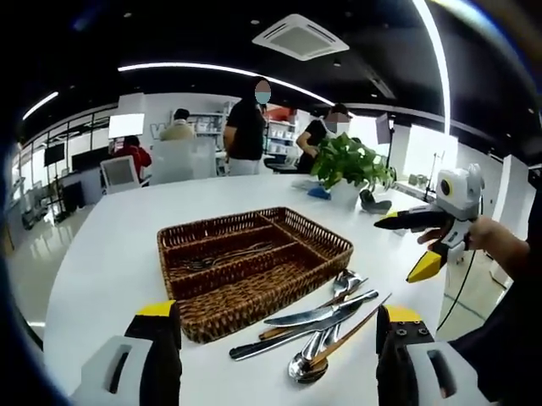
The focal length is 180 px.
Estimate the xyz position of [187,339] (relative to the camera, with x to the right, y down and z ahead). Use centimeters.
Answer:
(-12.4, 16.0, 17.3)

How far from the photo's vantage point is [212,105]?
3658 mm

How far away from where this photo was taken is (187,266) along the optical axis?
0.954 feet

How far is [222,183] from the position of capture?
0.907m

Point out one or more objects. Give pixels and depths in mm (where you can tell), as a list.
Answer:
- white tabletop [109, 261]
- basket [254, 266]: 300 mm

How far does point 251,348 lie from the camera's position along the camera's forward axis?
0.589ft

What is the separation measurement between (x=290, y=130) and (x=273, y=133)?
65.9 cm

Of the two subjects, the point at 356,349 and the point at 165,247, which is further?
the point at 165,247

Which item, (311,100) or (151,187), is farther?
(311,100)

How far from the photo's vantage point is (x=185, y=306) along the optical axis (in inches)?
8.50

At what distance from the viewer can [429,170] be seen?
3.280 meters

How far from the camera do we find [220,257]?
336 mm

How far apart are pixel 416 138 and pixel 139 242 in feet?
18.097

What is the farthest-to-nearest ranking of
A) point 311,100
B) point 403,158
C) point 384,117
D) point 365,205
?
point 311,100
point 403,158
point 384,117
point 365,205

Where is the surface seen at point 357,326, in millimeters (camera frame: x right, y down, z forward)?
(119, 167, 223)

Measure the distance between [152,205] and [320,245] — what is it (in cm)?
61.1

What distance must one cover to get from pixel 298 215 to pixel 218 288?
0.290 meters

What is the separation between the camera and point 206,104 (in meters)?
3.561
